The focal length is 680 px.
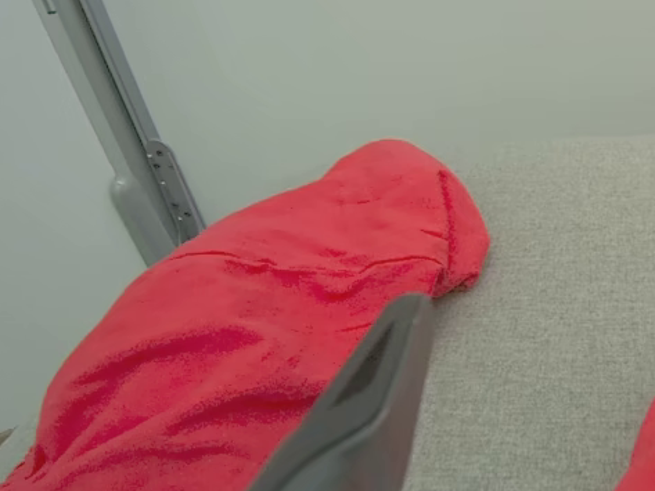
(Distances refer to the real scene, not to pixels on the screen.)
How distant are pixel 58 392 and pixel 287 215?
0.12 m

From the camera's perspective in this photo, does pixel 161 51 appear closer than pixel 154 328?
No

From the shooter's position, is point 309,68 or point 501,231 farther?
point 309,68

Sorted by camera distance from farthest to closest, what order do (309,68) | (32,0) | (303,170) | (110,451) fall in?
(303,170) → (309,68) → (32,0) → (110,451)

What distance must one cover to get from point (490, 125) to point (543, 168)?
0.43 metres

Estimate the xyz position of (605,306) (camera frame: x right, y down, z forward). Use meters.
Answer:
(0.115, 0.025, 0.268)

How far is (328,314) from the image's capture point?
0.28m

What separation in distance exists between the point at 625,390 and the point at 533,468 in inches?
1.83

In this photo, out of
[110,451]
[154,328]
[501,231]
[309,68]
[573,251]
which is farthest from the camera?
[309,68]

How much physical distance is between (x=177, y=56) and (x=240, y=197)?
195 mm

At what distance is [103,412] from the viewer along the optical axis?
0.25 meters

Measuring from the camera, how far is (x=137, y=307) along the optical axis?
0.898 ft

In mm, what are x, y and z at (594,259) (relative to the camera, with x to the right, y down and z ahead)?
(123, 6, 300)

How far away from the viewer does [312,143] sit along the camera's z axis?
927 millimetres

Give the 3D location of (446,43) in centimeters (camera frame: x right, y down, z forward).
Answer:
(13.5, -23.5, 79.2)

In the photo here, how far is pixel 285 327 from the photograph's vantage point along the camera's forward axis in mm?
266

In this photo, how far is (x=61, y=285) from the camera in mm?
811

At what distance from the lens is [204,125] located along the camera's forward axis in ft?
3.20

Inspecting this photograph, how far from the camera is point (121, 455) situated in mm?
232

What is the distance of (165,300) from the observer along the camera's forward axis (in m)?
0.27

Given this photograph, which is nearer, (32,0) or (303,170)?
(32,0)

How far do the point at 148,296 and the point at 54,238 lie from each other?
0.57m

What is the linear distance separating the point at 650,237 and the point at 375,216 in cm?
13.2
